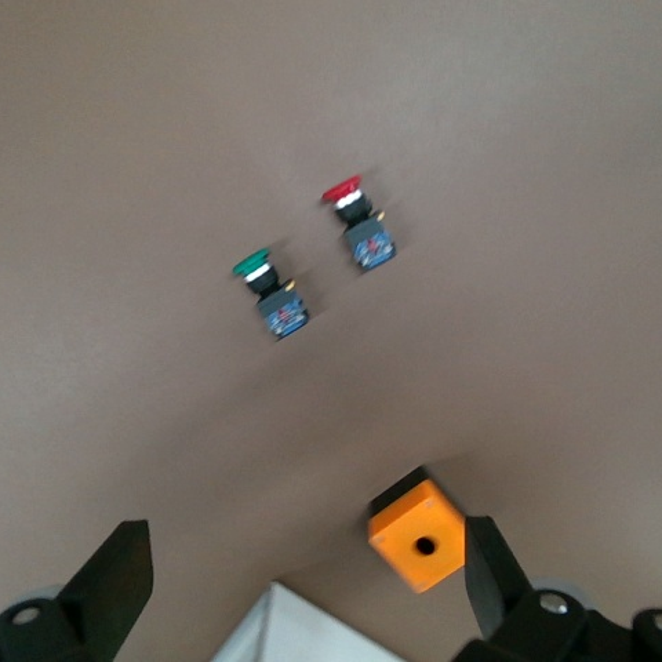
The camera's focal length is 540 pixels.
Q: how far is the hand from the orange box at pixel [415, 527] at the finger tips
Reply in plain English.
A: About 36.4 centimetres from the orange box at pixel [415, 527].
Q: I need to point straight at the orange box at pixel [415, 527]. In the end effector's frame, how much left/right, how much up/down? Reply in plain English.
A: In the gripper's frame, pointing the fingers straight at the orange box at pixel [415, 527] calls for a shift of 8.1 centimetres to the right and 16.0 centimetres down.
